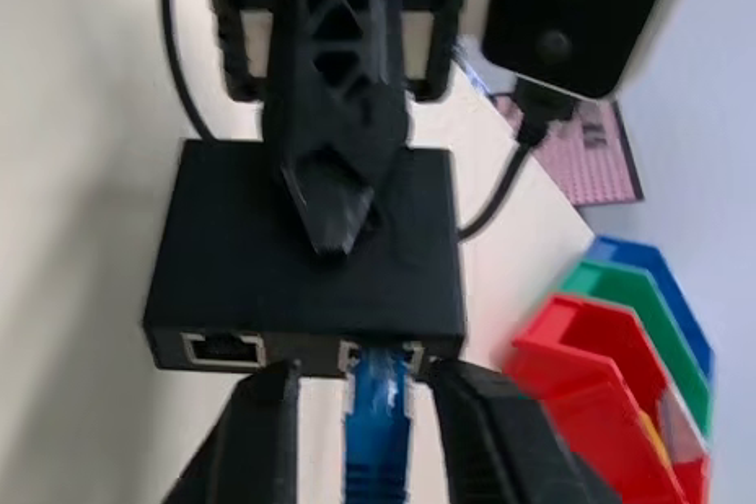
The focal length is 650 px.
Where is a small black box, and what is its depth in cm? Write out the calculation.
Location: (241, 297)
Edge pixels: (159, 254), (459, 266)
Size in the image = sqrt((459 - 159)^2 + (266 - 254)^2) = 300 px
True size: about 5.8 cm
Distance from the camera = focal length * true size / size in the image = 650 * 5.8 / 300 = 12.6 cm
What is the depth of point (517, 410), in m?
0.077
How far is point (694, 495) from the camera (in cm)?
45.3
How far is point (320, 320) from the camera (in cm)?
11.8
